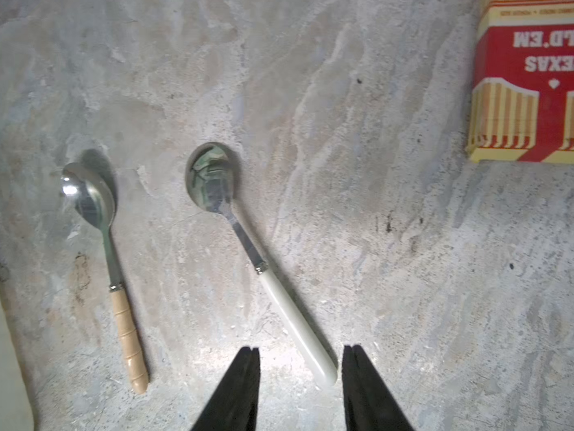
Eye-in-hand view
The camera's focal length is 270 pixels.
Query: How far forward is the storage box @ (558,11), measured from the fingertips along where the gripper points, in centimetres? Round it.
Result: 10 centimetres forward.
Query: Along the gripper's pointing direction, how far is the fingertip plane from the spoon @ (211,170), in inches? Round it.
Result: About 5 inches.
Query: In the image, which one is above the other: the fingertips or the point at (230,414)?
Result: In the image, the fingertips are above the point at (230,414).
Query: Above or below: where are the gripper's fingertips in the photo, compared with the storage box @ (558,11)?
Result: The gripper's fingertips appear below the storage box @ (558,11) in the photo.
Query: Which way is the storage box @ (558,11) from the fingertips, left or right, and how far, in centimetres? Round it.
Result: It comes to 13 centimetres to the right.
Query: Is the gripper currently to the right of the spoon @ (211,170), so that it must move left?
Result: yes
